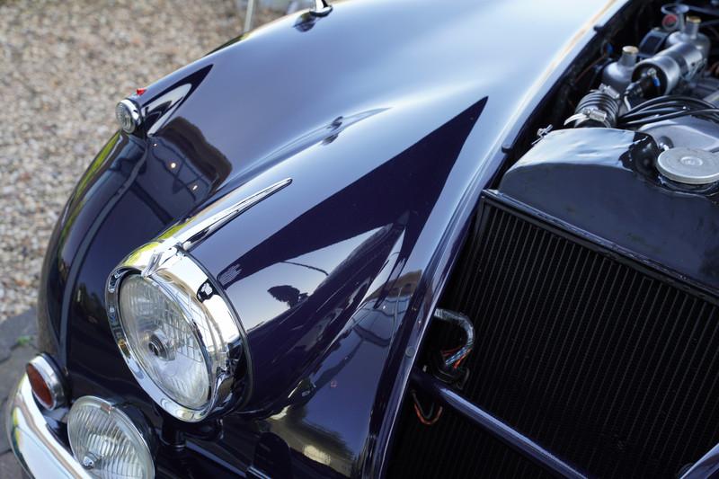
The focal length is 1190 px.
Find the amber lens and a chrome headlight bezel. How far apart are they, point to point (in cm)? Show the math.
Amber lens: pixel (39, 386), depth ≈ 158.0 cm
Chrome headlight bezel: pixel (215, 314), depth ≈ 128.3 cm
Gap across the image ≈ 29.3 cm
Depth gap = 158.0 - 128.3 = 29.7 cm
Distance = sqrt(gap across the image^2 + depth gap^2) = sqrt(29.3^2 + 29.7^2) = 41.7 cm
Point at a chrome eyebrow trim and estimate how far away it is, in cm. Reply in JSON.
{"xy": [206, 225], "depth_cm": 136.1}
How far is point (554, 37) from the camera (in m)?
1.70
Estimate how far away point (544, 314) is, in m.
1.43
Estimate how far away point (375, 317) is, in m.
1.39
